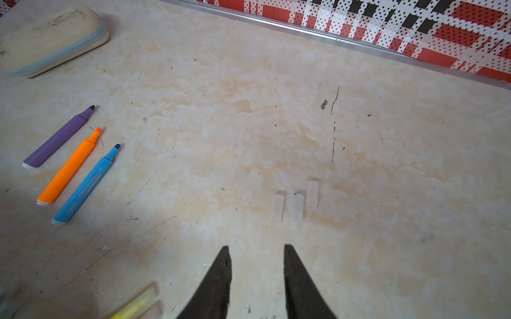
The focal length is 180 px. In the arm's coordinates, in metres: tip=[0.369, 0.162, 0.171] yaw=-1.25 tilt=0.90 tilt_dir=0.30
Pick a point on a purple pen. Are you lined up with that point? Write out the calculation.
Purple pen: pixel (68, 130)
Going straight down, the gripper lands at: (255, 251)
Offset right in the image ≈ -0.302 m
Offset up in the image ≈ 0.162 m
Image right, in the arm's axes = (cos(yaw), sin(yaw)) = (cos(-1.25), sin(-1.25)) = (0.315, -0.949)
Image up, in the arm's axes = (-sin(yaw), cos(yaw)) = (0.949, 0.315)
Move = offset right × image right + offset up × image up = -0.302 × (0.315, -0.949) + 0.162 × (0.949, 0.315) = (0.059, 0.338) m
New position = tip + move = (0.369, 0.162) + (0.059, 0.338) = (0.428, 0.500) m
Distance to move = √(0.059² + 0.338²) = 0.343 m
Lined up (within 0.02 m)? 0.343 ≥ 0.02, so no
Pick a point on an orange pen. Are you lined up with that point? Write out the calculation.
Orange pen: pixel (50, 193)
Going straight down, the gripper lands at: (255, 251)
Offset right in the image ≈ -0.288 m
Offset up in the image ≈ 0.067 m
Image right, in the arm's axes = (cos(yaw), sin(yaw)) = (cos(-1.25), sin(-1.25)) = (0.315, -0.949)
Image up, in the arm's axes = (-sin(yaw), cos(yaw)) = (0.949, 0.315)
Move = offset right × image right + offset up × image up = -0.288 × (0.315, -0.949) + 0.067 × (0.949, 0.315) = (-0.027, 0.294) m
New position = tip + move = (0.369, 0.162) + (-0.027, 0.294) = (0.342, 0.456) m
Distance to move = √((-0.027)² + 0.294²) = 0.295 m
Lined up (within 0.02 m)? 0.295 ≥ 0.02, so no
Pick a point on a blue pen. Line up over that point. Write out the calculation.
Blue pen: pixel (66, 212)
Going straight down, the gripper lands at: (255, 251)
Offset right in the image ≈ -0.256 m
Offset up in the image ≈ 0.044 m
Image right, in the arm's axes = (cos(yaw), sin(yaw)) = (cos(-1.25), sin(-1.25)) = (0.315, -0.949)
Image up, in the arm's axes = (-sin(yaw), cos(yaw)) = (0.949, 0.315)
Move = offset right × image right + offset up × image up = -0.256 × (0.315, -0.949) + 0.044 × (0.949, 0.315) = (-0.039, 0.257) m
New position = tip + move = (0.369, 0.162) + (-0.039, 0.257) = (0.330, 0.419) m
Distance to move = √((-0.039)² + 0.257²) = 0.260 m
Already lined up (within 0.02 m)? 0.260 ≥ 0.02, so no
